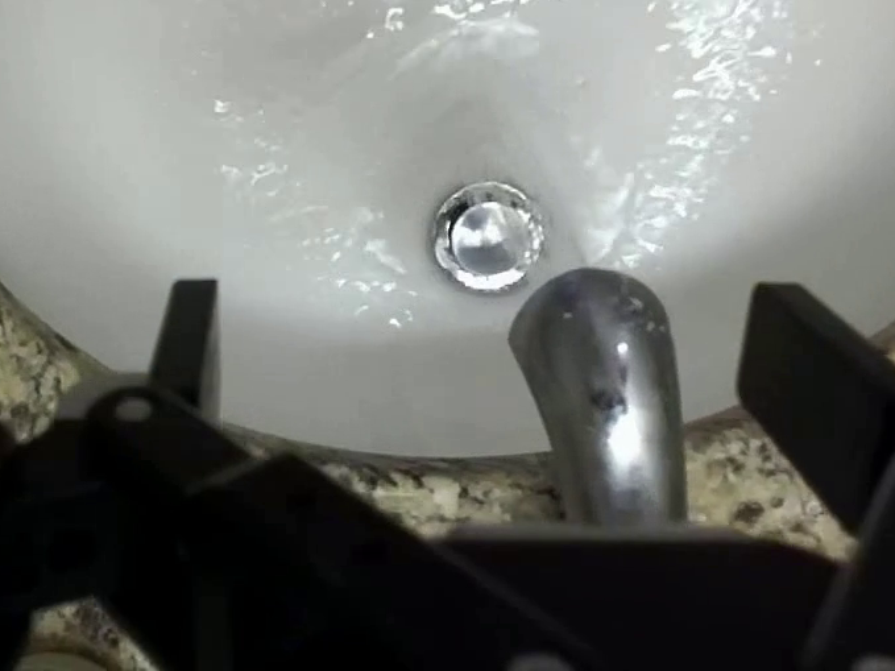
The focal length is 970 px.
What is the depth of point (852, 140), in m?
0.310
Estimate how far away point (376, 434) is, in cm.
33.4
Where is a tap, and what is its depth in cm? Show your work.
Location: (591, 326)
Edges: (538, 407), (678, 389)
Size in pixels = √((678 − 538)² + (407 − 389)²) = 141 px
True size ≈ 3.5 cm
Distance from the camera = focal length × true size / size in pixels = 970 × 3.5 / 141 = 24.1 cm
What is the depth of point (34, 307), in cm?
33.9
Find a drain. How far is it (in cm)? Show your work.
Location: (485, 231)
Edges: (434, 237), (543, 237)
Size in pixels = 543 − 434 = 109 px
True size ≈ 3.6 cm
Distance from the camera = focal length × true size / size in pixels = 970 × 3.6 / 109 = 32.0 cm
